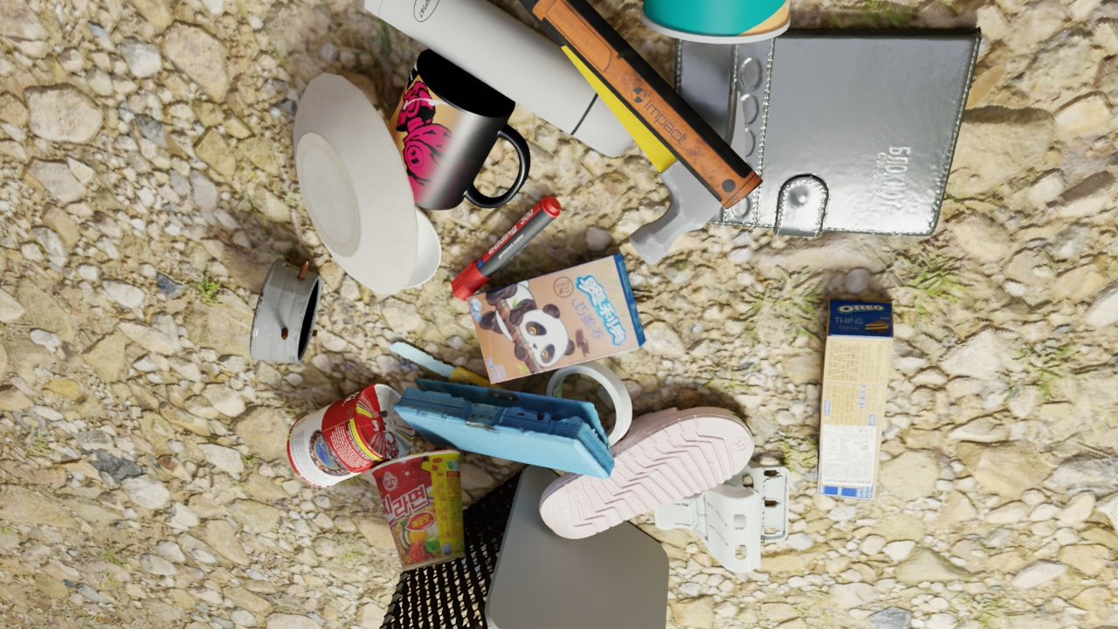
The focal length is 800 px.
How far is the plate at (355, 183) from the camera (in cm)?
66.7
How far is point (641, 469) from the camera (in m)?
0.814
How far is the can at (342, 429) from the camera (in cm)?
89.7
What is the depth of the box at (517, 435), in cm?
83.0
